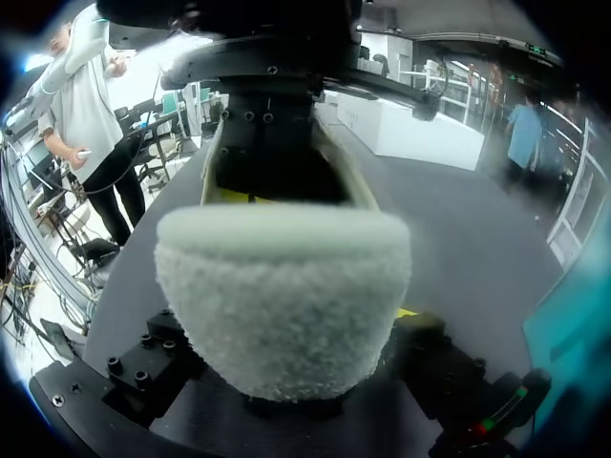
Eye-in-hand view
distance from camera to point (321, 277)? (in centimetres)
roughly 4.1 cm
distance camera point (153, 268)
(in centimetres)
roughly 15.3 cm
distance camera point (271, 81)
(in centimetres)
roughly 6.9 cm
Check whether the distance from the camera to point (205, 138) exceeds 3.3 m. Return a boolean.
false
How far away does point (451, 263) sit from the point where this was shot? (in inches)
roughly 5.9 in
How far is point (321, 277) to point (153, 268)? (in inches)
roughly 7.2 in
